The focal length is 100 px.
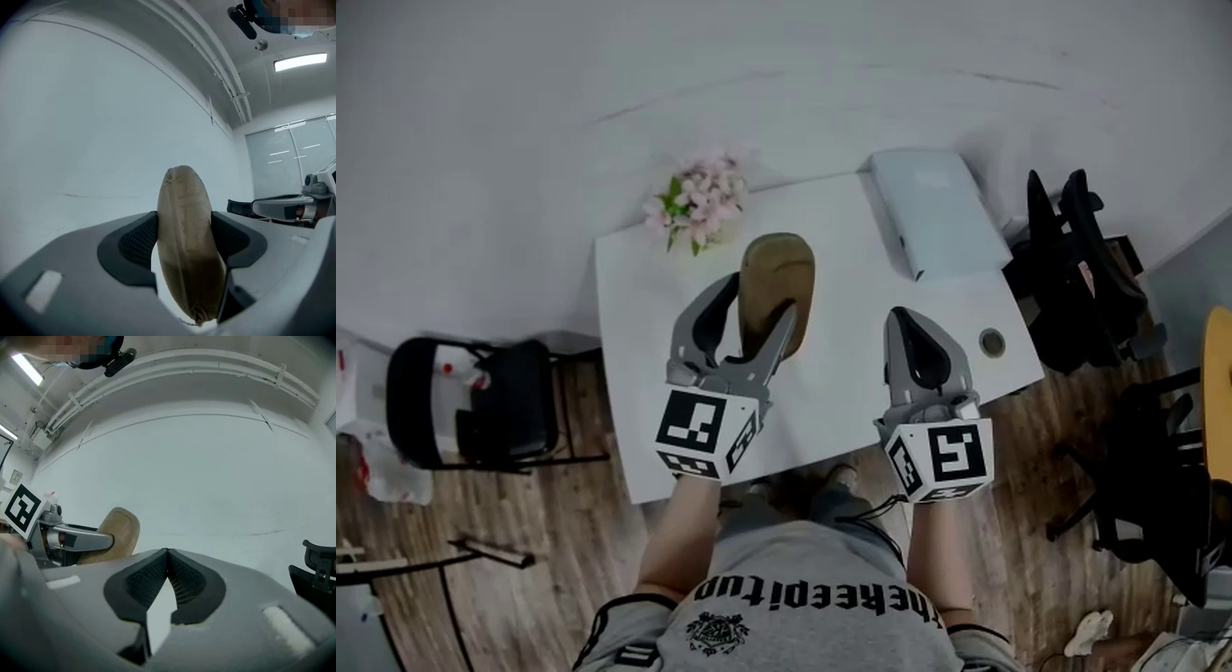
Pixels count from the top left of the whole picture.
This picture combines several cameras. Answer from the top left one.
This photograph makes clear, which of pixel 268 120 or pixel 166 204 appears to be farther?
pixel 268 120

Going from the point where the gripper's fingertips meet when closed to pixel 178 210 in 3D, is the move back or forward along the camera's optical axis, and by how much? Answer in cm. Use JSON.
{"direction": "back", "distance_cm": 2.5}

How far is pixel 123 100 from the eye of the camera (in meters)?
0.47

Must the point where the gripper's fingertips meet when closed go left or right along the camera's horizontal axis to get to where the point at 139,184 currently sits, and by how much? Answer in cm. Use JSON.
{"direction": "left", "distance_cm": 16.6}

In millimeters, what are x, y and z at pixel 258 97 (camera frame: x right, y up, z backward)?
(2150, 1770, -1514)

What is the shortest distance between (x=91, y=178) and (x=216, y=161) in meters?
1.16

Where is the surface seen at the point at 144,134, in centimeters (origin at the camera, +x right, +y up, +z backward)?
(-13.7, 18.8, -54.0)

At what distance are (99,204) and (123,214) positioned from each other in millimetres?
115

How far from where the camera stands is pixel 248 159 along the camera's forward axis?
1.71 m

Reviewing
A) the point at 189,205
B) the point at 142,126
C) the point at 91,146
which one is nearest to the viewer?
the point at 189,205

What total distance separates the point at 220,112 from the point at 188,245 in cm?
220.5

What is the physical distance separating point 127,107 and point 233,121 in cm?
257.8

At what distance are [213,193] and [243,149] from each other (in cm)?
163.7

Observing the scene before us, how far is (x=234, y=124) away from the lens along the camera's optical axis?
2.02 meters

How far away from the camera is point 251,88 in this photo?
4.972ft

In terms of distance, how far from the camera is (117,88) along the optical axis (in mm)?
451

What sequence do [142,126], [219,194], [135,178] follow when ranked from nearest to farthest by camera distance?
1. [135,178]
2. [142,126]
3. [219,194]

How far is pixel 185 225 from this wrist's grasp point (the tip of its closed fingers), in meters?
0.04

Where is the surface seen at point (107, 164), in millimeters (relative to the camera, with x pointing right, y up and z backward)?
(-262, 15, -408)

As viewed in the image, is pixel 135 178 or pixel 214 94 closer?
pixel 135 178

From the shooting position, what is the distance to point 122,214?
0.41 m

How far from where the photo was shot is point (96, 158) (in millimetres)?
380

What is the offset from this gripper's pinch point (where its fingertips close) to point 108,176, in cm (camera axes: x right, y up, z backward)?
(-28.0, 1.7, -29.6)

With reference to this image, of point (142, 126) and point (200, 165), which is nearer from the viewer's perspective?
point (142, 126)

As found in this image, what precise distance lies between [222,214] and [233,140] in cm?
252.8

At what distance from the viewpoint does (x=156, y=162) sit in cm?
57.0

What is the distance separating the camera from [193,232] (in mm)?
72
